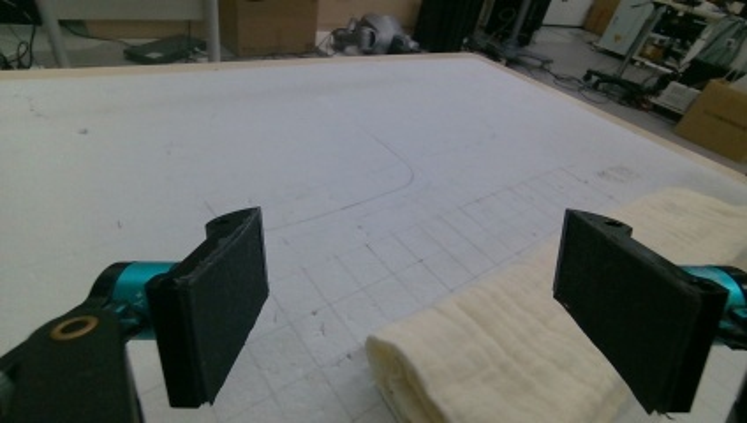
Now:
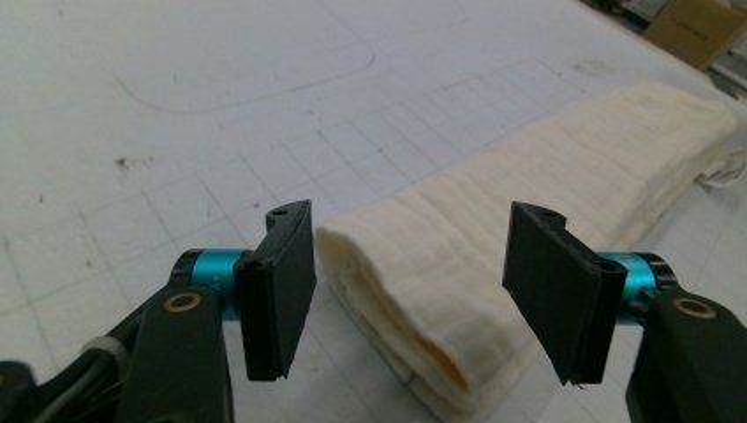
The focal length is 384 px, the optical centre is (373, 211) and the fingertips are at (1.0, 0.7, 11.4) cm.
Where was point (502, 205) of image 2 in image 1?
[536, 315]
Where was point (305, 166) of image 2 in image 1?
[356, 277]
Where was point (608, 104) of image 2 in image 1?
[634, 213]
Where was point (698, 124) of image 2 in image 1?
[729, 229]
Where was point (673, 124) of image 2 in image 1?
[703, 230]
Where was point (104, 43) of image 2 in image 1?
[198, 174]
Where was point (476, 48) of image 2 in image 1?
[504, 161]
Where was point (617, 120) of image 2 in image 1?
[645, 228]
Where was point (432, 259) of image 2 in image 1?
[470, 368]
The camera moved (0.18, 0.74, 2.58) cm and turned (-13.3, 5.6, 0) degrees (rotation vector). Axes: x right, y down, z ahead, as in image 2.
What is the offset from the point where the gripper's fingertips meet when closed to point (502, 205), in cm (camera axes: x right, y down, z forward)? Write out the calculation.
Match in image 1: (536, 315)
Lens distortion: small
Without the rotation = (536, 315) rotated by (13.3, -5.6, 0) degrees = (489, 221)
Disparity in y = 221 − 205 = 16 px
Pixels from centre = 221 − 211 = 10 px
Depth = (focal length × move down − pixels from centre × move ahead) ÷ disparity = (384 × 0.74 − 10 × 2.58) ÷ 16 = (284.16 − 25.8) ÷ 16 = 258.36 ÷ 16 = 16.1 cm
Right of the camera = (x − centre x) × depth ÷ focal length = (502 − 373) × 16.1 ÷ 384 = 5.4 cm
Down from the camera = (y − centre y) × depth ÷ focal length = (205 − 211) × 16.1 ÷ 384 = -0.3 cm
Offset = (right, down, depth) − fingertips = (5.4, -0.3, 16.1) − (1.0, 0.7, 11.4) = (4.4, -1.0, 4.7) cm
Is that point where the fingertips would close? no
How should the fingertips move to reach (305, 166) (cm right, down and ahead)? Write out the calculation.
Match in image 1: (356, 277)
Lens distortion: small
Without the rotation = (356, 277) rotated by (13.3, -5.6, 0) degrees = (318, 187)
Disparity in y = 187 − 166 = 21 px
Pixels from centre = 187 − 211 = -24 px
Depth = (focal length × move down − pixels from centre × move ahead) ÷ disparity = (384 × 0.74 − (-24) × 2.58) ÷ 21 = (284.16 − (-61.92)) ÷ 21 = 346.08 ÷ 21 = 16.5 cm
Right of the camera = (x − centre x) × depth ÷ focal length = (305 − 373) × 16.5 ÷ 384 = -2.9 cm
Down from the camera = (y − centre y) × depth ÷ focal length = (166 − 211) × 16.5 ÷ 384 = -1.9 cm
Offset = (right, down, depth) − fingertips = (-2.9, -1.9, 16.5) − (1.0, 0.7, 11.4) = (-3.9, -2.6, 5.1) cm
Is that point where the fingertips would close? no
